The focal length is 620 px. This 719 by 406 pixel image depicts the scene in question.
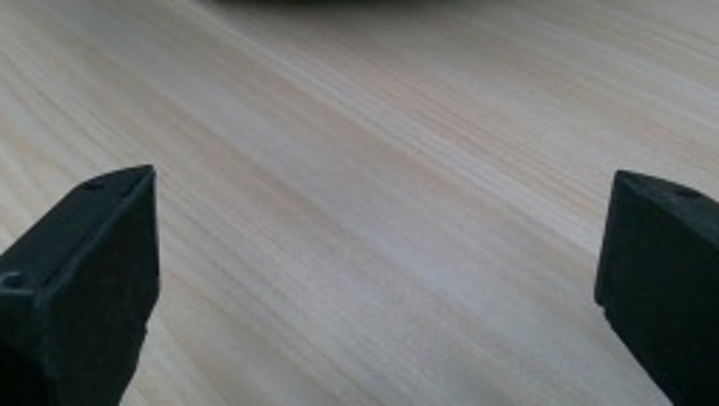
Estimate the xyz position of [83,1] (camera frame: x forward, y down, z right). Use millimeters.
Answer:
(199, -68, -94)

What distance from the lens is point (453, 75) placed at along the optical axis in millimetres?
180

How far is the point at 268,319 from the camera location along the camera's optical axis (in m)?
0.14

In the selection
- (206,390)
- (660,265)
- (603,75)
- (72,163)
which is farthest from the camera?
(603,75)

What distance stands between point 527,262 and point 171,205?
3.38 inches

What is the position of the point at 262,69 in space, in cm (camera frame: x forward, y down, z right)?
(18.0, -4.0, -2.9)

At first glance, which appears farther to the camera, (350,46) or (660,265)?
(350,46)

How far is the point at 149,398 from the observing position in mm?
125

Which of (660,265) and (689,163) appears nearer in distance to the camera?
(660,265)

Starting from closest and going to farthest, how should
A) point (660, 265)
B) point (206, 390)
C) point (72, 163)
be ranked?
1. point (660, 265)
2. point (206, 390)
3. point (72, 163)

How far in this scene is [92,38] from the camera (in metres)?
0.19

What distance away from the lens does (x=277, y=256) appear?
0.14 m

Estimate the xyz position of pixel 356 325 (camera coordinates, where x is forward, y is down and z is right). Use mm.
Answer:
(135, 26, -1)

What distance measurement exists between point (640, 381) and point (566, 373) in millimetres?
14

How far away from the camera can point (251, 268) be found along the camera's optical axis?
0.466ft

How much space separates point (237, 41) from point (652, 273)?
0.14 m

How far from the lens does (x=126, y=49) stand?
0.608 feet

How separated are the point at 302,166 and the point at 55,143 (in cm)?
6.9

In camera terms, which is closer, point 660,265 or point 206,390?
point 660,265

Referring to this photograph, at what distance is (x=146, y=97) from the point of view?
0.17m

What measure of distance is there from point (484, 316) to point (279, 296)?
0.146 feet

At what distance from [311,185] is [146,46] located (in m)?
0.08

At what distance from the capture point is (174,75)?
0.18 metres
